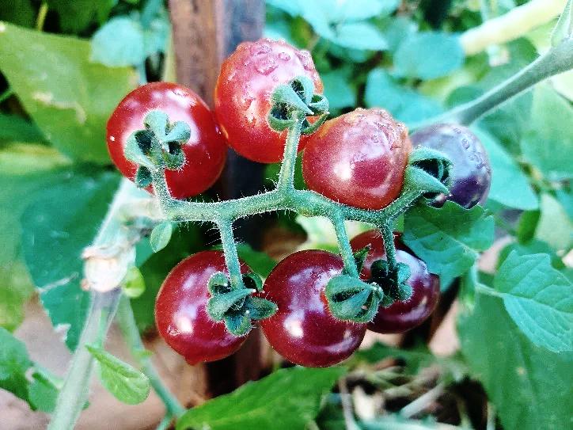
[INFO] grip width for the ripe red tomato at pixel (256, 96): 0.9 in
[INFO] measured depth of the green leaf at pixel (66, 244): 8.8 in
[INFO] the tomato calyx at pixel (157, 146) depth from viewpoint: 5.8 in
